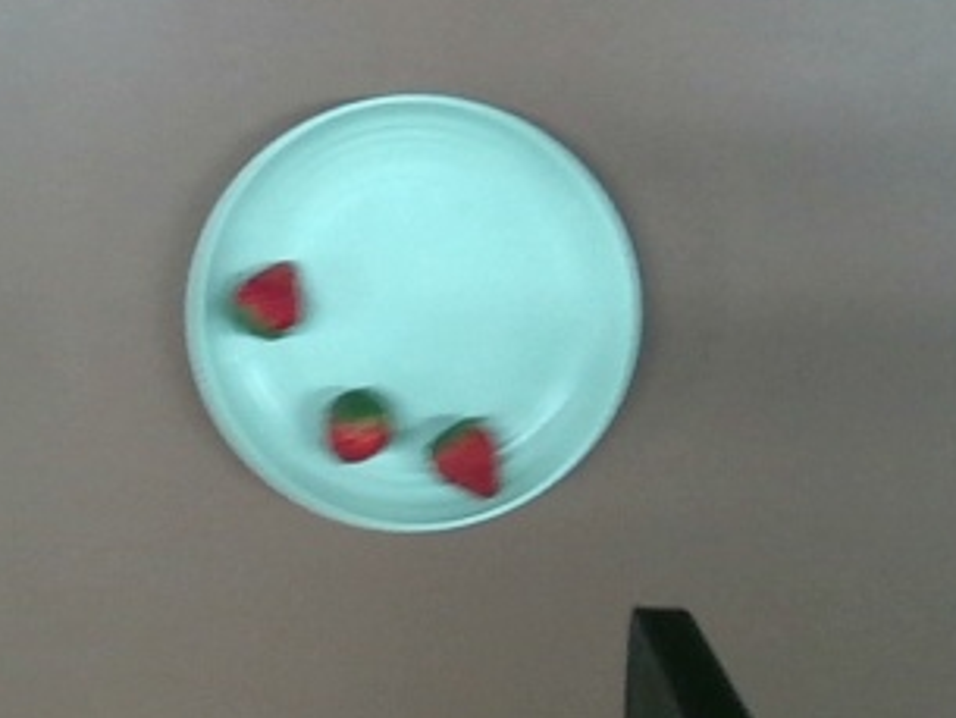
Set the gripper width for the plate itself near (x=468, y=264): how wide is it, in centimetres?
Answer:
Approx. 20.3 cm
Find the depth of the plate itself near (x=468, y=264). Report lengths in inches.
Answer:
Approx. 22.1 in
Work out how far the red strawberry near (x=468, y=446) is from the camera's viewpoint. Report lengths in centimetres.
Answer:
Approx. 54.9 cm
